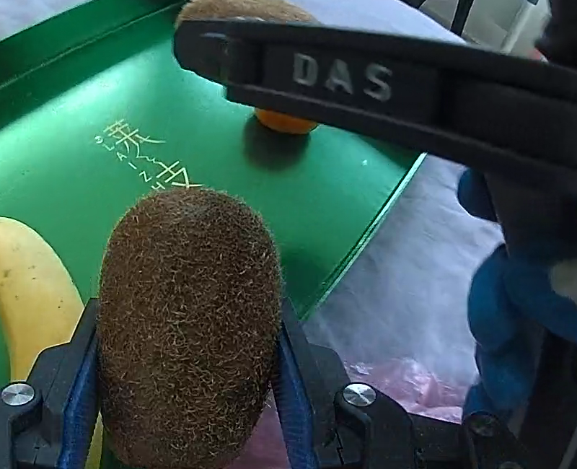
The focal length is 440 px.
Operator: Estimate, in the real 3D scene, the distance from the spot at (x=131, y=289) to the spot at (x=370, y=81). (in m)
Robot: 0.064 meters.
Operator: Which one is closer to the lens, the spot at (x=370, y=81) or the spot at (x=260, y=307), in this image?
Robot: The spot at (x=370, y=81).
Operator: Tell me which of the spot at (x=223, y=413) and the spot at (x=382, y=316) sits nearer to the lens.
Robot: The spot at (x=223, y=413).
